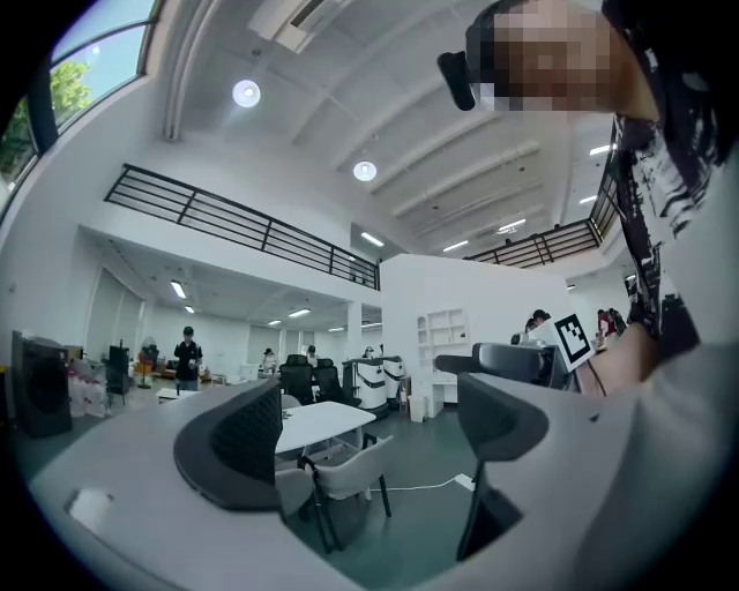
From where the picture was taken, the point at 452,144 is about 153 in away.
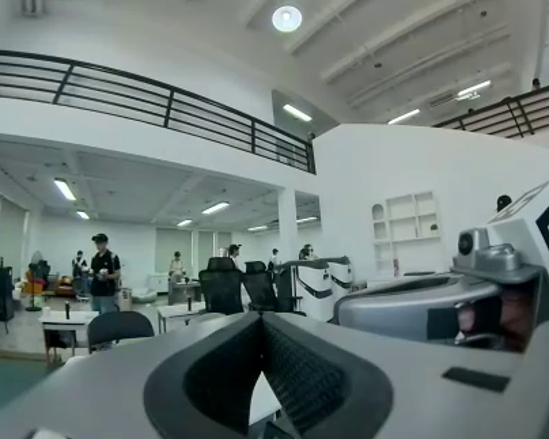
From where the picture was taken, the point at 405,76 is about 196 in away.
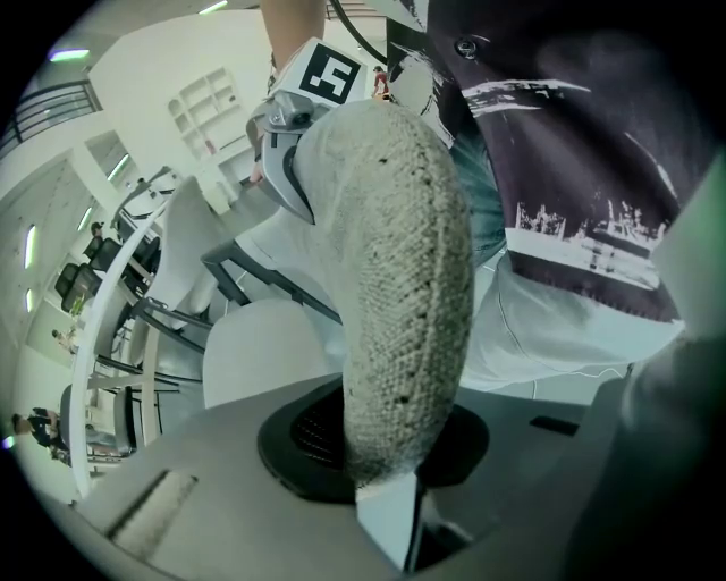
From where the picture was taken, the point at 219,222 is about 71 in away.
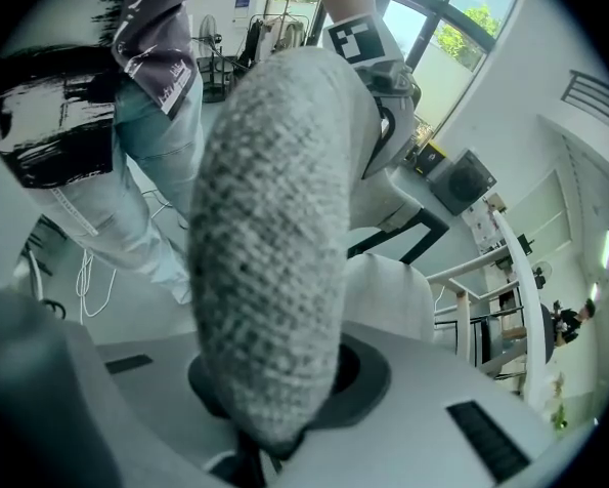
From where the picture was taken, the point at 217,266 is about 5 in away.
